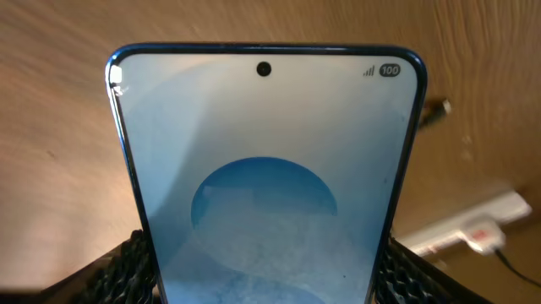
Pixel <278, 56> is at a depth of 63 millimetres.
The distance separating pixel <278, 56> and pixel <389, 219> is roughly 56 millimetres.
Looking through the camera, pixel <53, 42> is about 123 millimetres away.
Pixel <456, 67> lies at a distance from pixel <53, 42> of about 239 millimetres.
